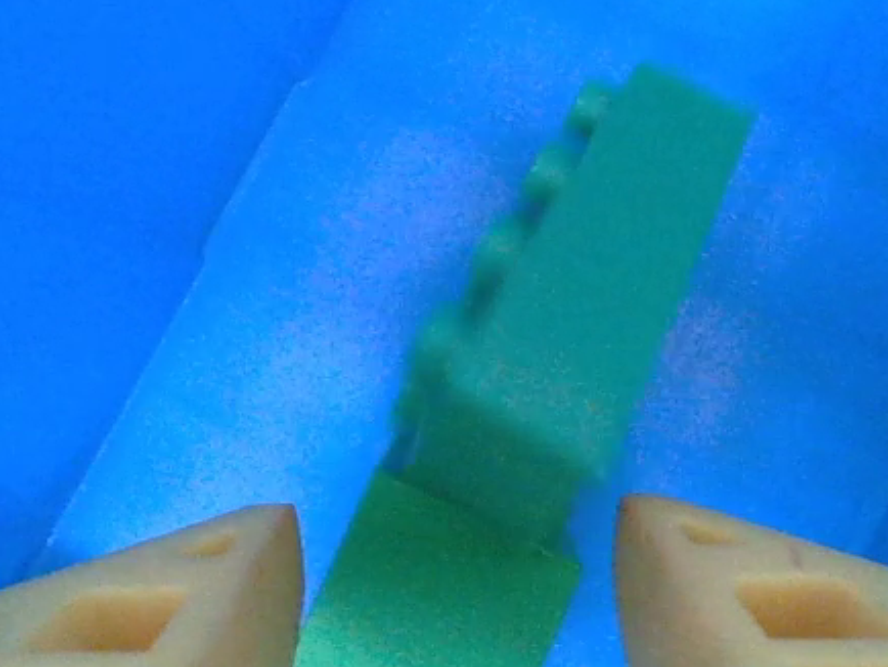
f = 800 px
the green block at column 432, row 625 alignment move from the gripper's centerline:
left 0.1 in / down 0.8 in
